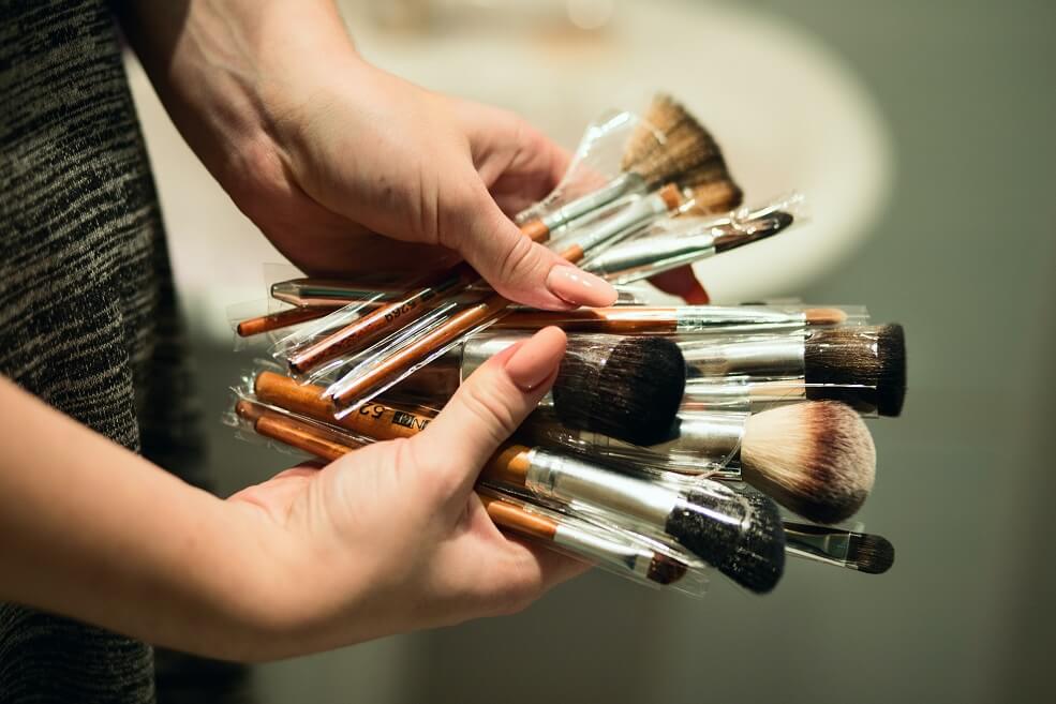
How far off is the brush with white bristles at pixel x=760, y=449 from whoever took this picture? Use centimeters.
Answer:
Approx. 34.1 centimeters.
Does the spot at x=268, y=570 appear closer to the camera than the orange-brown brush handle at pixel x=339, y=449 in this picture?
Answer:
Yes.
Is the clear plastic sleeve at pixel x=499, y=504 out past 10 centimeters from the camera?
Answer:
Yes.
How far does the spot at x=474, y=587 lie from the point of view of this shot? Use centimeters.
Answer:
Approx. 32.9 centimeters.
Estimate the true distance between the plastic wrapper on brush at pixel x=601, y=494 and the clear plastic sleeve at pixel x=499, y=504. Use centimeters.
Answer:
Approx. 3.6 centimeters.
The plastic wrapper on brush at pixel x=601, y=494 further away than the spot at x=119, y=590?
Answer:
Yes.
